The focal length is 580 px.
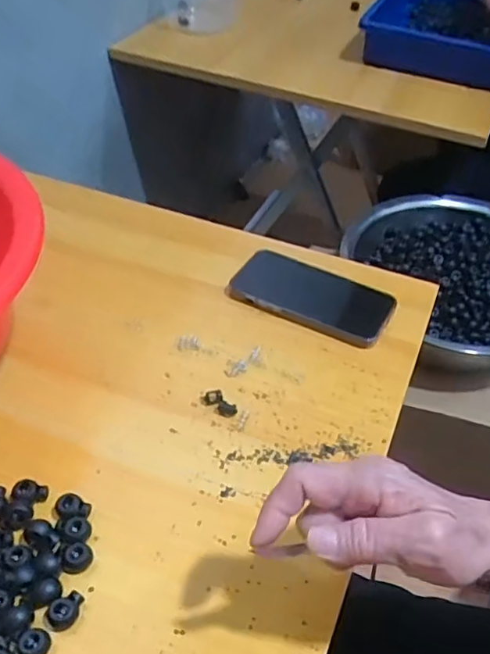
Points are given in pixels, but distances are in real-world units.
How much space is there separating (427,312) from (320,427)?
0.566 feet

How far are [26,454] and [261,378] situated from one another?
18.9 centimetres

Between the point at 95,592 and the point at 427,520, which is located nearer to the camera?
the point at 427,520

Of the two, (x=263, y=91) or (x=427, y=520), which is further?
(x=263, y=91)

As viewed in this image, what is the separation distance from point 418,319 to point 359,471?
29.2 centimetres

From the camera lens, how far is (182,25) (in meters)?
1.089

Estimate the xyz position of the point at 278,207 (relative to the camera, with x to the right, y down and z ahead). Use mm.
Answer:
(81, -268, 1398)

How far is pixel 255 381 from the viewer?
1.564 ft

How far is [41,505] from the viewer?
15.12 inches

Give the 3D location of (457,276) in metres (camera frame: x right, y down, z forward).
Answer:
(0.300, -0.069, 0.820)

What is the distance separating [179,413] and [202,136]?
4.905 feet

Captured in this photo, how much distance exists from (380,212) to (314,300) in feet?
1.375

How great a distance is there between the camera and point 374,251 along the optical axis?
0.907 meters

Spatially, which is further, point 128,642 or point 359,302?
point 359,302

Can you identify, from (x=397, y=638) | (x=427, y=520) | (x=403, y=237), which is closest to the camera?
(x=427, y=520)

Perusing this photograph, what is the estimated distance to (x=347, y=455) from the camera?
425mm

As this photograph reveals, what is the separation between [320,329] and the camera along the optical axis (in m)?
0.522

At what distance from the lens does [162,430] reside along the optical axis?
0.439 meters

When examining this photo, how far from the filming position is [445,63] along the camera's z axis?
3.094 feet

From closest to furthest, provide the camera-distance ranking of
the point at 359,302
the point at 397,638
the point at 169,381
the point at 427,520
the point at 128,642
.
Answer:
the point at 427,520 < the point at 128,642 < the point at 397,638 < the point at 169,381 < the point at 359,302

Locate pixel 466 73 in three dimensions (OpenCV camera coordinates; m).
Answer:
(0.344, -0.383, 0.948)

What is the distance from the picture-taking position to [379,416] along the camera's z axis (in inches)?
17.79

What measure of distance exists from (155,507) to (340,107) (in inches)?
27.63
